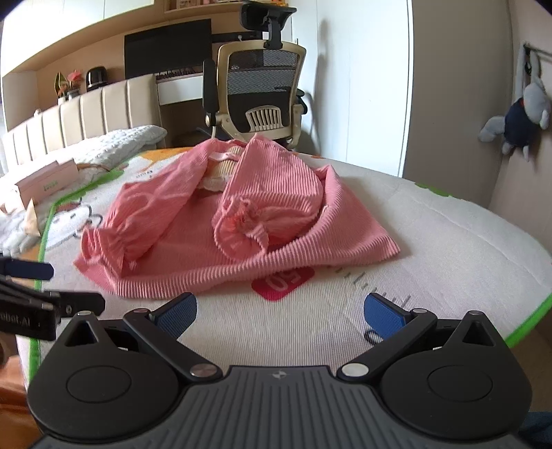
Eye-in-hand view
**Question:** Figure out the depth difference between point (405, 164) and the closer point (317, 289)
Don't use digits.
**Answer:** forty-six centimetres

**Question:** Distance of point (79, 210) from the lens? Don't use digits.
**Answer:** thirty-seven centimetres

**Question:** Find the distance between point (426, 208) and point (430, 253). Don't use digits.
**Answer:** ten centimetres

